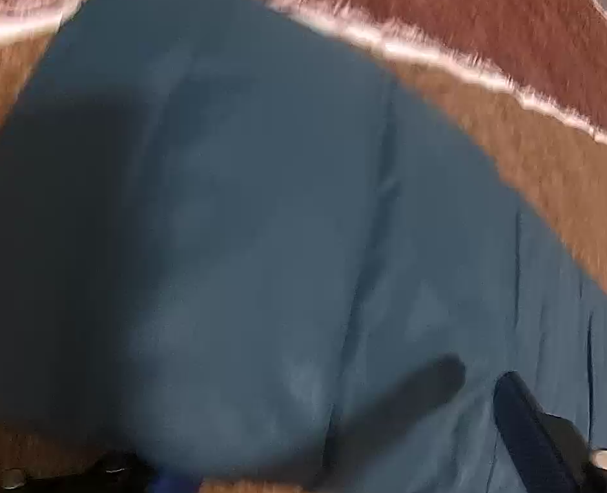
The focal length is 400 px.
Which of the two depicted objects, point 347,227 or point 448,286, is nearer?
point 347,227

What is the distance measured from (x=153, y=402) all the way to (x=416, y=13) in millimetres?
222

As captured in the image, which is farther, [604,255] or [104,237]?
[604,255]

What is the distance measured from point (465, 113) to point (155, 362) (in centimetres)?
19.5

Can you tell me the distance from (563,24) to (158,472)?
664 millimetres

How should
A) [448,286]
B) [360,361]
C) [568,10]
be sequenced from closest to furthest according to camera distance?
[360,361] < [448,286] < [568,10]

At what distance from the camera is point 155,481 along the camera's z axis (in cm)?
6.6

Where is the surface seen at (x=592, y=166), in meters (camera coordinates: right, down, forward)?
(0.312, -0.098, 0.352)

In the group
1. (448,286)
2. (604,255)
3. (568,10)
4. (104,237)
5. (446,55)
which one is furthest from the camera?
(568,10)

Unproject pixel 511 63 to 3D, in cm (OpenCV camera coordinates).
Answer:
(15.5, -14.8, 26.0)

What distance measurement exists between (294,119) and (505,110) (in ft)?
0.637

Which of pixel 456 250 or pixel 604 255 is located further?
pixel 604 255

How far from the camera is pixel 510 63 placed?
0.259 m

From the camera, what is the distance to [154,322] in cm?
7.3

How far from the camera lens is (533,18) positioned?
1.107 ft

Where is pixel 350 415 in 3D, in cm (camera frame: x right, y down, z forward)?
(1.2, 4.4, 9.8)

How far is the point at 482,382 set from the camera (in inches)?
5.03

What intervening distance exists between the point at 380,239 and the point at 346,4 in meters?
0.121

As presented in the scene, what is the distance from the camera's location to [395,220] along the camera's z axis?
11.7 centimetres

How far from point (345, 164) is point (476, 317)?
0.241ft

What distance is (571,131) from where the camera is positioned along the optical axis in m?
0.326

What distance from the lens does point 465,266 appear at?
133 millimetres

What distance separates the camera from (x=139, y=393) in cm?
6.8
